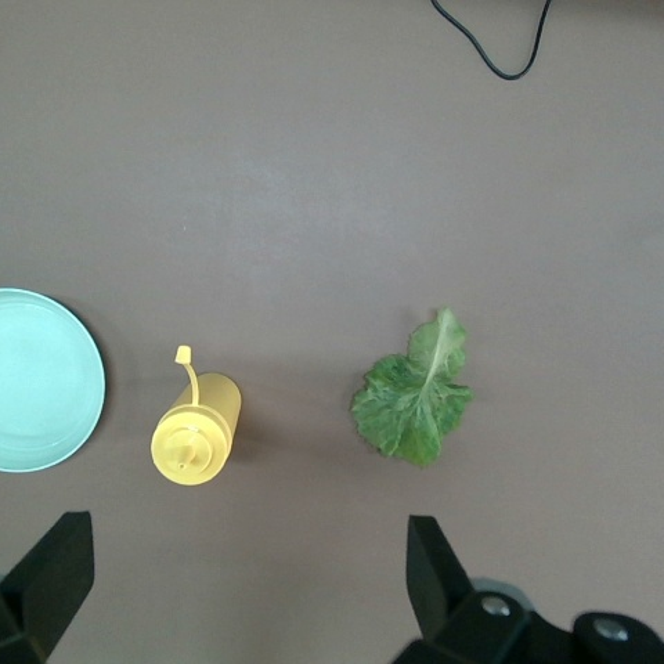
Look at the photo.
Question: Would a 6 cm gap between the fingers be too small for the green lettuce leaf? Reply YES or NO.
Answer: YES

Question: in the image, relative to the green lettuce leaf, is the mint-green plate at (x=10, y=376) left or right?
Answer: Left

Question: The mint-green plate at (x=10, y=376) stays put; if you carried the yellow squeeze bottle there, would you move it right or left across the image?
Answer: Left

